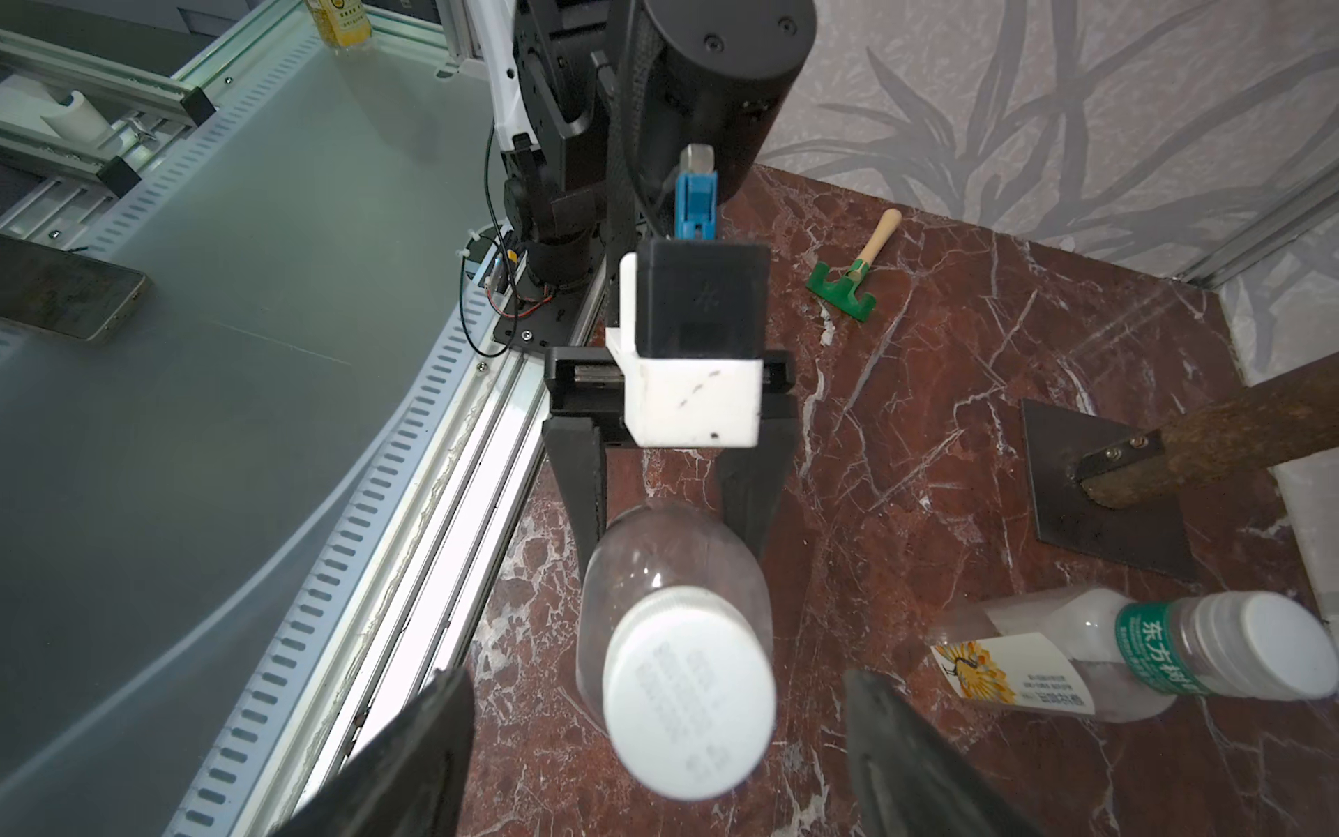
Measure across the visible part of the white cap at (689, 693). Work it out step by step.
Real span: about 3.8 cm
Edge pixels: (603, 693), (775, 693)
Span in the image = 775 - 603 = 172 px
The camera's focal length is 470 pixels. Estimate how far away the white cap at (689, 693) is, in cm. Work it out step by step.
Distance = focal length * real span / span in the image = 470 * 3.8 / 172 = 10.4 cm
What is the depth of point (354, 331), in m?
0.46
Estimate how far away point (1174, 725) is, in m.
0.37
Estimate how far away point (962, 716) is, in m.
0.36
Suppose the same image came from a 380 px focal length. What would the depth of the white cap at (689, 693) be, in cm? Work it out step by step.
Distance = focal length * real span / span in the image = 380 * 3.8 / 172 = 8.4 cm
